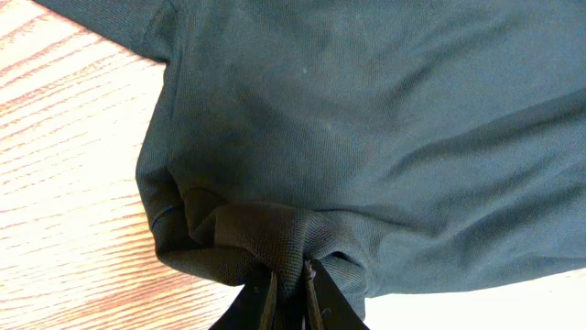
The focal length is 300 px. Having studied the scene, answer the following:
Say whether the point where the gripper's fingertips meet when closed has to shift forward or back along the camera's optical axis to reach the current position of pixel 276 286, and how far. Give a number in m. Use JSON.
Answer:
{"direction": "back", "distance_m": 0.018}

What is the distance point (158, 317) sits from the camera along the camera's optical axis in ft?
0.627

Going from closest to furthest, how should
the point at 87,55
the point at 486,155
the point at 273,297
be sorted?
1. the point at 273,297
2. the point at 87,55
3. the point at 486,155

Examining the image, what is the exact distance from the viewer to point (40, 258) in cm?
17.5

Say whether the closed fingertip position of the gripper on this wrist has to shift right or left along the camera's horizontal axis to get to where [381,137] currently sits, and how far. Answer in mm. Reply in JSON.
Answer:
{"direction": "right", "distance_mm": 56}

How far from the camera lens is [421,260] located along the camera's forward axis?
0.698ft

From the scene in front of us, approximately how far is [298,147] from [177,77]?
0.265ft

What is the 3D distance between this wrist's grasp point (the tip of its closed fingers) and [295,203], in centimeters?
9.4

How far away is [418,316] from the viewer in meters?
0.221

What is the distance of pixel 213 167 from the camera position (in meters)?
0.181

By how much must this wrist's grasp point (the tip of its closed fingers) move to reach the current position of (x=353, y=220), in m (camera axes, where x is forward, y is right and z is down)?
(0.100, 0.040, 0.002)

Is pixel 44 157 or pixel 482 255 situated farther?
pixel 482 255

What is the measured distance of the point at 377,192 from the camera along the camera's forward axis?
198 mm

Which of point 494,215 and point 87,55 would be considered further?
point 494,215

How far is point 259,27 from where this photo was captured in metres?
0.171

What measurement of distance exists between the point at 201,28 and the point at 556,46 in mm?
230

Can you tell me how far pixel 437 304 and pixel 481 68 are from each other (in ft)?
0.564

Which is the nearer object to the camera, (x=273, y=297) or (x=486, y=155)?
(x=273, y=297)

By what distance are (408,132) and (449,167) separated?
0.040 metres

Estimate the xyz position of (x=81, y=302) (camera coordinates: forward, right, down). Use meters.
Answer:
(0.182, -0.132, 0.084)

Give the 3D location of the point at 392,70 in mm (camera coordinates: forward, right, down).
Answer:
(186, 61, -60)

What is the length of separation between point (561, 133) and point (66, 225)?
1.085 ft

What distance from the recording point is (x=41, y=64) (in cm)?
16.0

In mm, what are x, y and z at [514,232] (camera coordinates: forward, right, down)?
(213, 159, 48)

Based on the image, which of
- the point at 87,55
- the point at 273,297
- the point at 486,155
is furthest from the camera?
the point at 486,155

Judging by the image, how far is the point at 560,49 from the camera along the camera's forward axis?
199 millimetres

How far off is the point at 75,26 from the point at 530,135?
0.293 m
